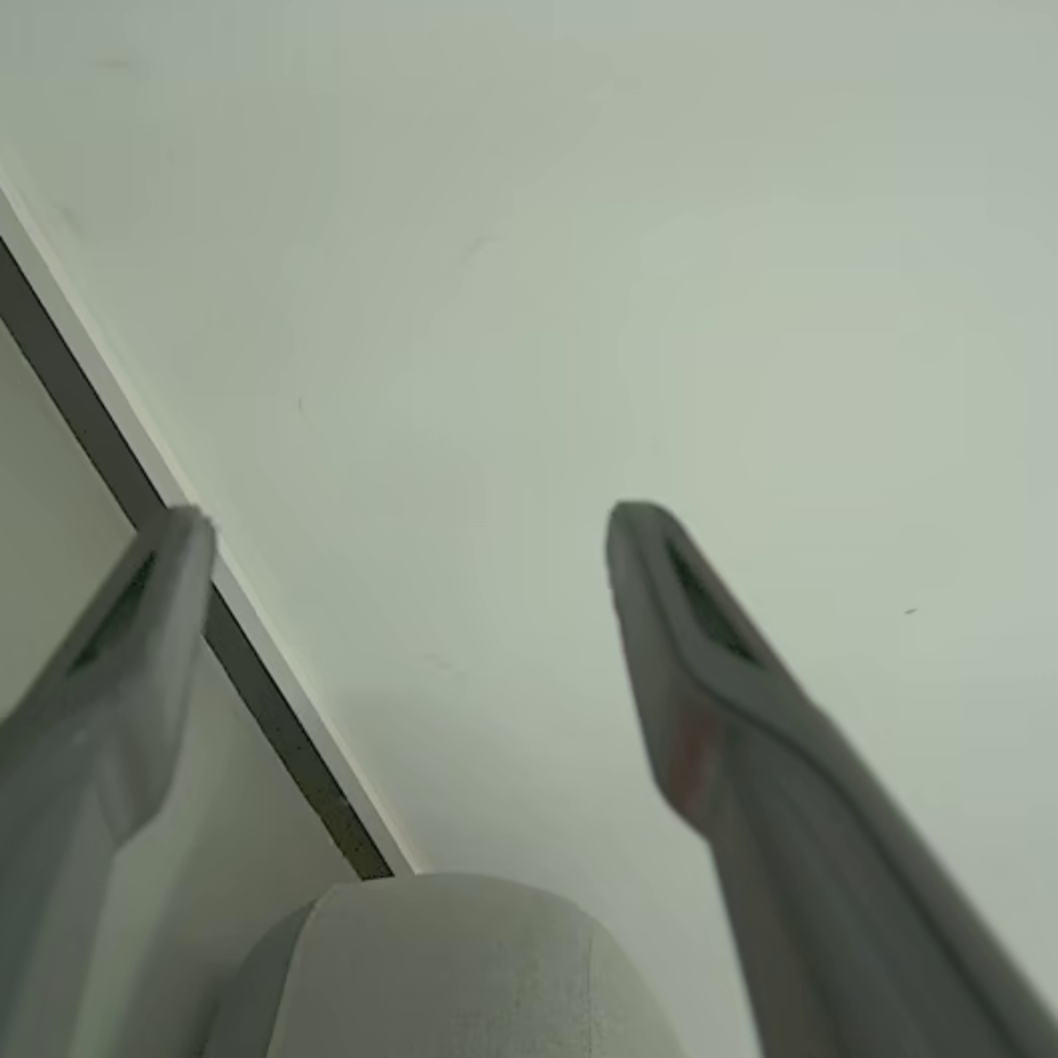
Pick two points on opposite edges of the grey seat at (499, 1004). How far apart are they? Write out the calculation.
Physical size ≈ 31.8 cm
Opposite edges: (223, 1004), (656, 1004)
Size in pixels = 656 - 223 = 433 px
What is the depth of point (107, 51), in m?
0.659
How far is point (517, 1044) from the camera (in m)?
0.616
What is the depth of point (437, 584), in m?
0.839
